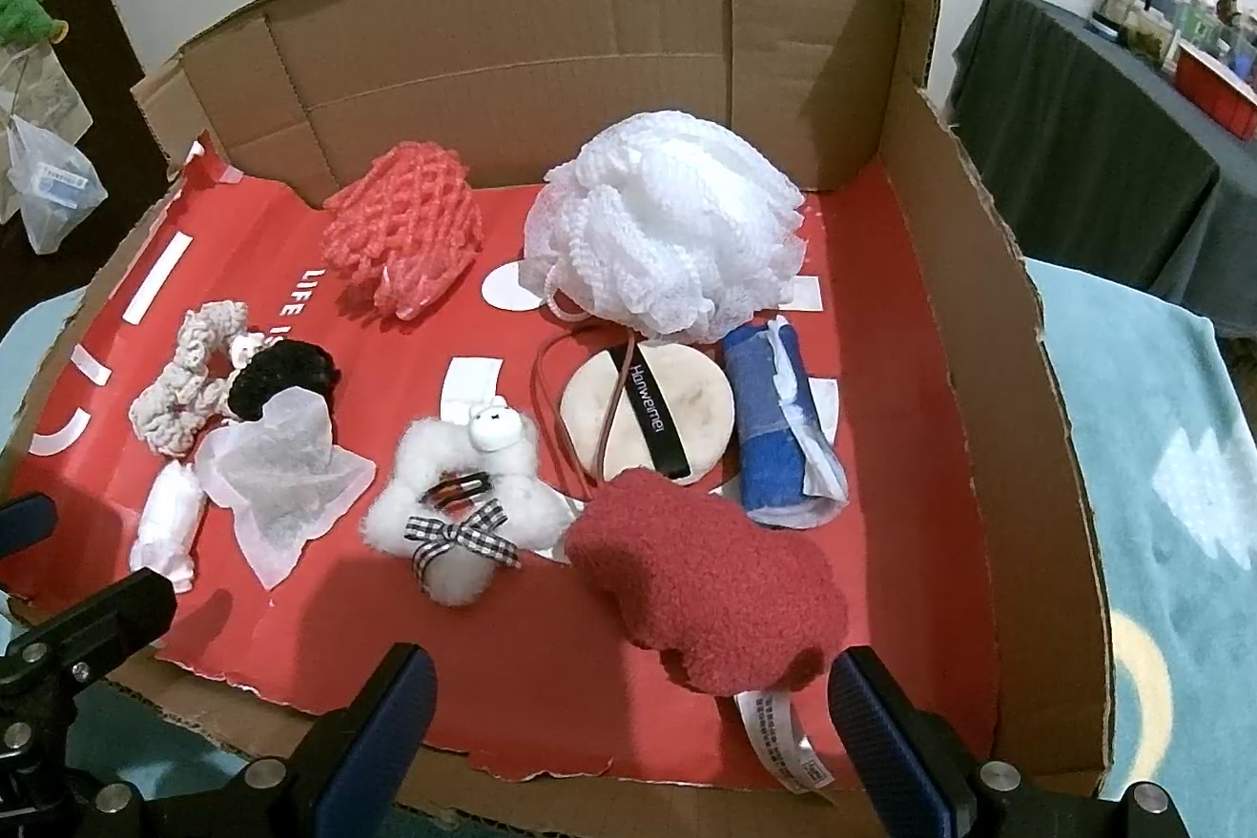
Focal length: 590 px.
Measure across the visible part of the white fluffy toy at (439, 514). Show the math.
Actual size ≈ 5.5 cm
Opposite edges: (384, 552), (537, 447)
Apparent size = √((537 - 384)² + (552 - 447)²) = 186 px
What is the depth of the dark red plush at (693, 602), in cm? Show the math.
Actual size ≈ 3.7 cm
Opposite edges: (659, 649), (753, 523)
Apparent size = √((753 - 659)² + (649 - 523)²) = 157 px
Distance from the camera = focal length · actual size / apparent size = 590 · 3.7 / 157 = 13.9 cm
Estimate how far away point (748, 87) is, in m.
0.198
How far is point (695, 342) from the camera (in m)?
0.199
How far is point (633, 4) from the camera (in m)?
0.172
